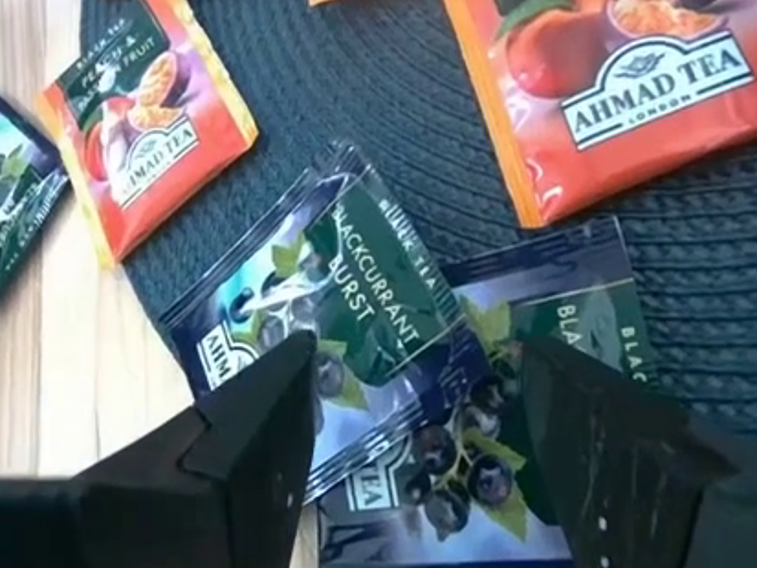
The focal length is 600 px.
<question>An arrow in the image starts at the orange tea sachet located at (658, 50) and ends at the dark blackcurrant sachet located at (394, 350). Ignoring vertical movement, which way does it point, right or left? Return JSON.</question>
<answer>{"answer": "left"}</answer>
<question>Suppose the dark blackcurrant sachet located at (394, 350) slid a tiny bit right within the picture. Would its on-screen distance from the orange tea sachet located at (658, 50) grow? Return JSON.</question>
<answer>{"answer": "no"}</answer>
<question>Scanning upward from the bottom edge of the image, which of the orange tea sachet located at (658, 50) or the dark blackcurrant sachet located at (394, 350) do you hit last? Return JSON.</question>
<answer>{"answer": "the orange tea sachet"}</answer>
